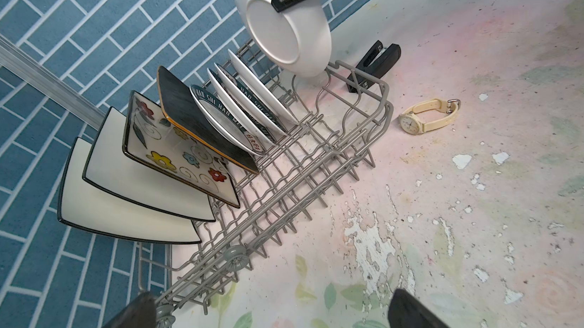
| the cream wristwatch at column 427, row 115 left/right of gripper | right |
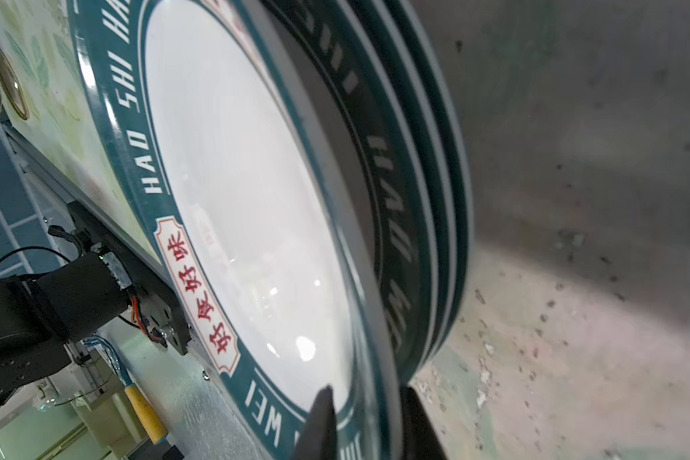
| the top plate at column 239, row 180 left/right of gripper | left |
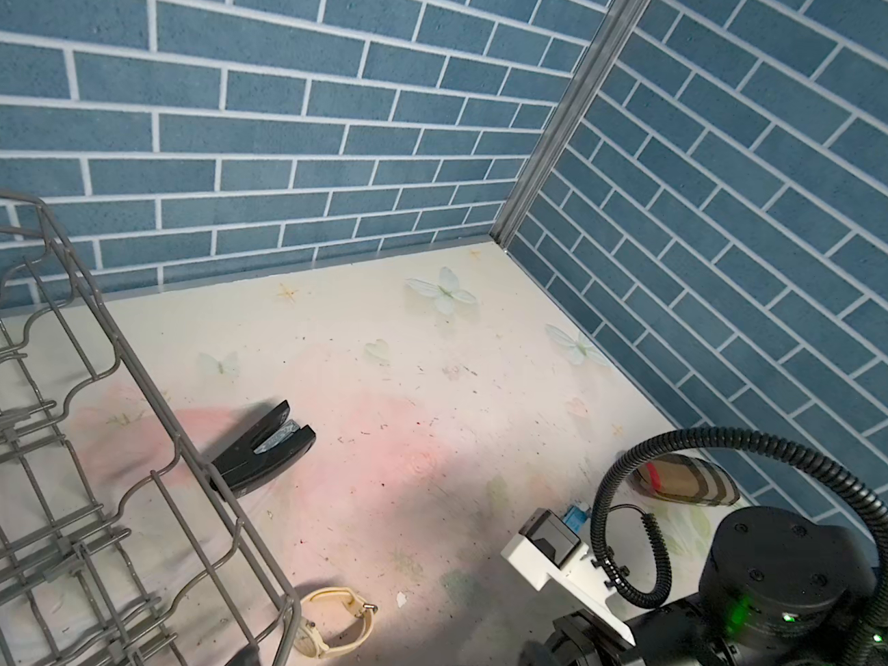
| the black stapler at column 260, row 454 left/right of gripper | left |
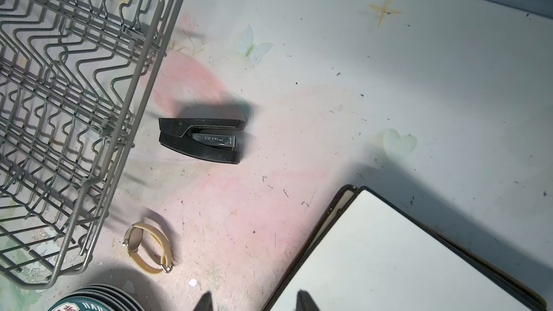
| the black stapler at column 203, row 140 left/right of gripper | left |
